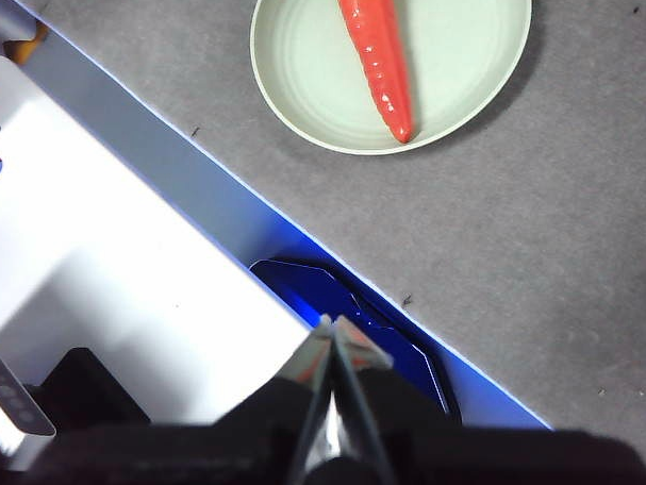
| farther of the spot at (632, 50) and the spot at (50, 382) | spot at (50, 382) |
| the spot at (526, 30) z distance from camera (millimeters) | 309 |
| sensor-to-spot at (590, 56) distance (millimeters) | 319 |
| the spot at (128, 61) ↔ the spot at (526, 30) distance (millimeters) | 321 |
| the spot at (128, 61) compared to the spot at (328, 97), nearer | spot at (328, 97) |
